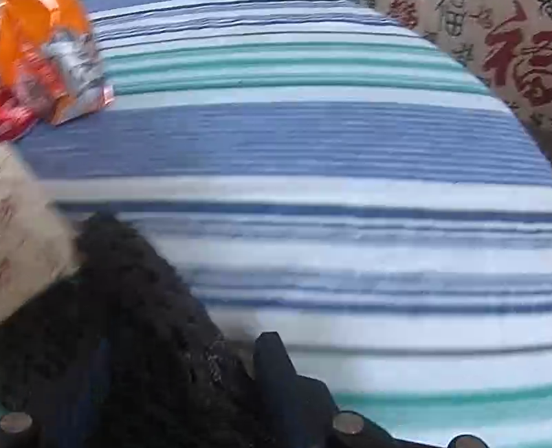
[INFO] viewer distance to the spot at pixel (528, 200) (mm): 160
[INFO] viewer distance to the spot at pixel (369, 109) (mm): 188
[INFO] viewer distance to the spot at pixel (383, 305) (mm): 132
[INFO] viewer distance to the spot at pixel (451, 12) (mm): 409
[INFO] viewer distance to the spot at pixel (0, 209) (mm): 119
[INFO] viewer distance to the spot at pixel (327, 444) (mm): 77
